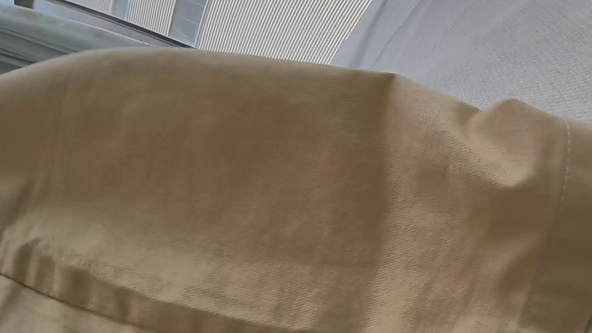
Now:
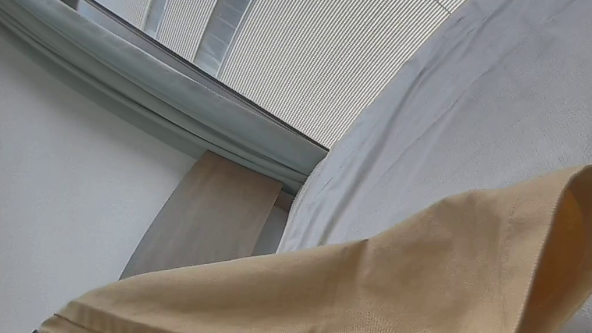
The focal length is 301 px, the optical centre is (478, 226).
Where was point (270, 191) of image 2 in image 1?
hidden
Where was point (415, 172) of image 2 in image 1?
[399, 58]
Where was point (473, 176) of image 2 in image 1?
[472, 23]
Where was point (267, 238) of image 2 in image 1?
hidden
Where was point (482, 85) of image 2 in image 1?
out of view
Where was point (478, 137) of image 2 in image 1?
out of view
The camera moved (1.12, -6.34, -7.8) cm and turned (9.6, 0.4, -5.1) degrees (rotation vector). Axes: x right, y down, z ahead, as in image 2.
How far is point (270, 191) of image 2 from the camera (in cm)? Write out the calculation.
In image 1: hidden, so can't triangulate
Depth by eye ≈ 116.1 cm
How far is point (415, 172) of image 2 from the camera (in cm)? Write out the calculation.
In image 1: (399, 58)
Lens distortion: too large to triangulate
Depth by eye ≈ 39.7 cm
